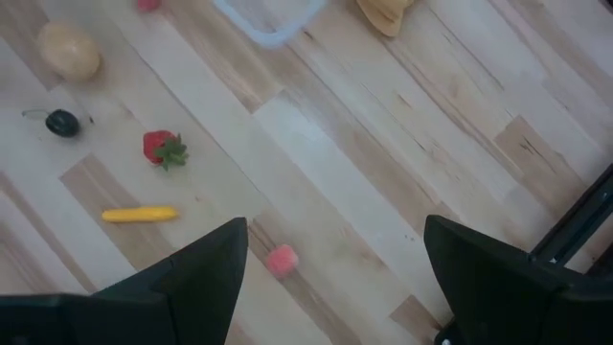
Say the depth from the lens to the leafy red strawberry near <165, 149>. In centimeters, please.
27.5 centimeters.

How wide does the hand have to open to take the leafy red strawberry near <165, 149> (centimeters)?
3.6 centimeters.

